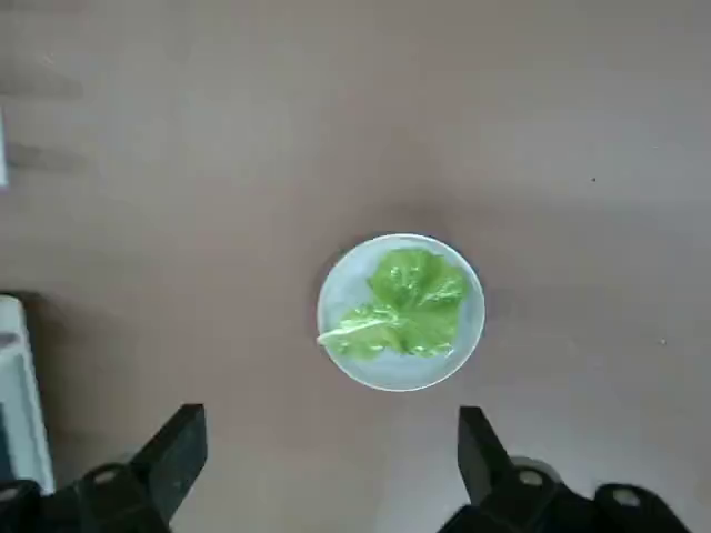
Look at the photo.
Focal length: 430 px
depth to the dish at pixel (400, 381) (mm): 503
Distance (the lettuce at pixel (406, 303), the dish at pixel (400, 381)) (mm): 94
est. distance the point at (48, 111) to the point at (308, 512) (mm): 559
